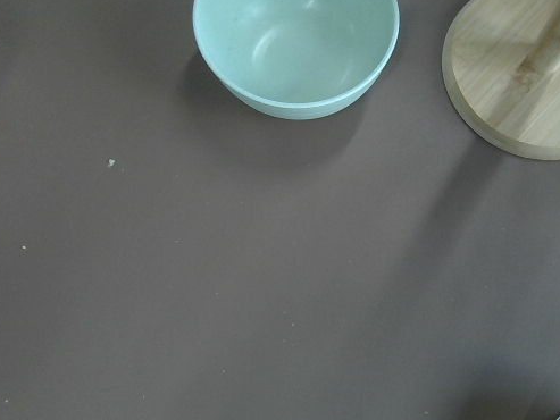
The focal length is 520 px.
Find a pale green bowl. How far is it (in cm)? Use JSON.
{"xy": [297, 55], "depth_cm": 39.1}
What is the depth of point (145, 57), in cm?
39.4
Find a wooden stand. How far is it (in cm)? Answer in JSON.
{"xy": [542, 66], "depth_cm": 38.2}
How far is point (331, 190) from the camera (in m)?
0.376
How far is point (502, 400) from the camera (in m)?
0.347
